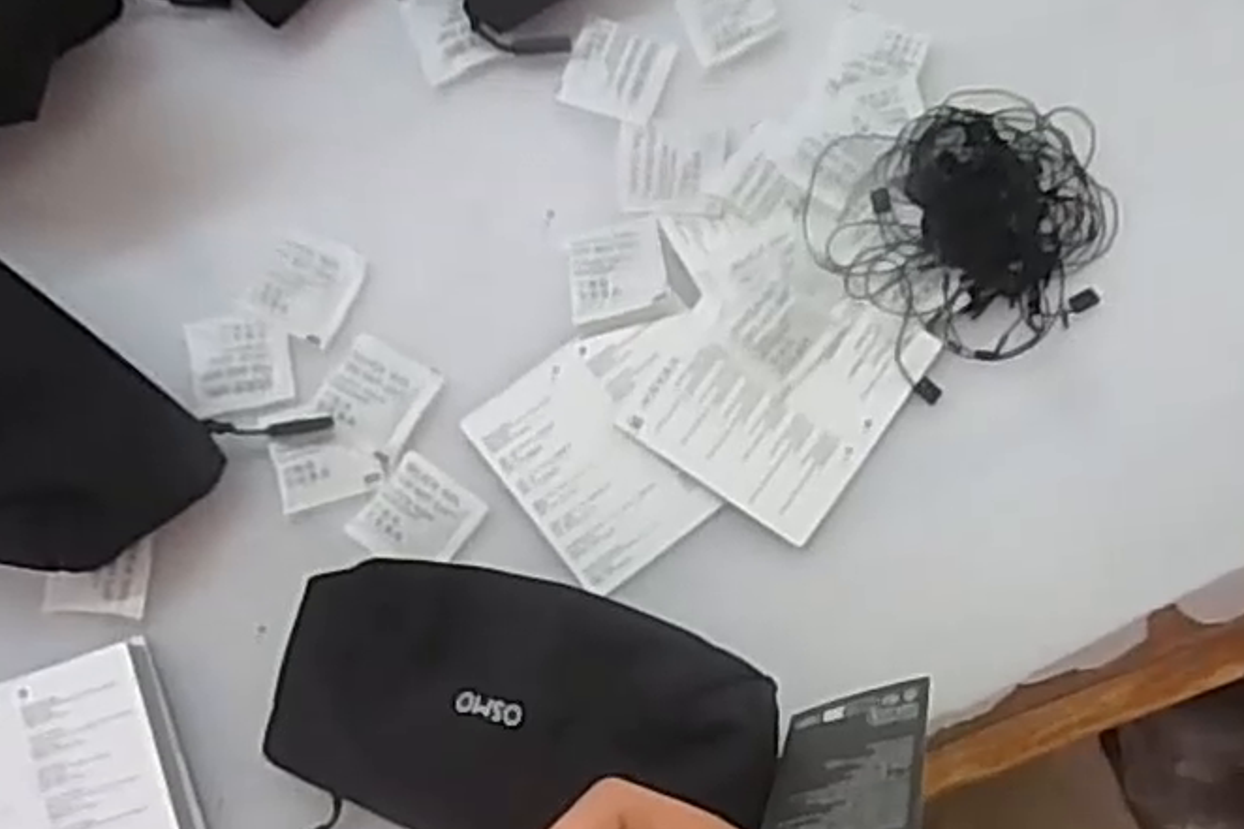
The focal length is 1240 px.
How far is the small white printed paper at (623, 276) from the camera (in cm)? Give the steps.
Endpoints: (568, 289), (670, 262)
Actual span: about 4.1 cm
Span in pixels = sqrt((670 - 568)^2 + (289 - 262)^2) = 106 px
Distance = focal length * actual span / span in pixels = 1240 * 4.1 / 106 = 48.0 cm
